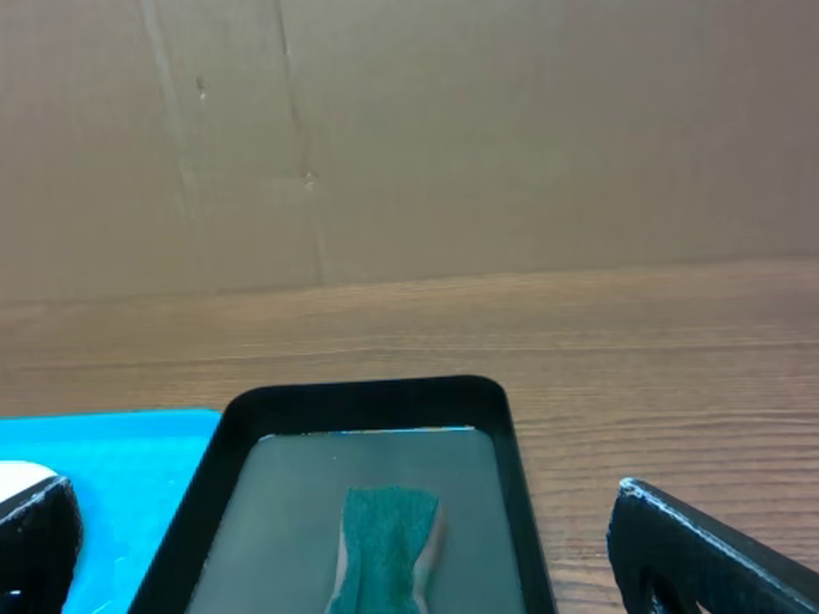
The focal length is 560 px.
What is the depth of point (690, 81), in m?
0.512
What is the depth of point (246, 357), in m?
0.530
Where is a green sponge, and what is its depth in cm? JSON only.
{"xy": [389, 536], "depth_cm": 27.8}
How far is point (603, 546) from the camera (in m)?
0.289
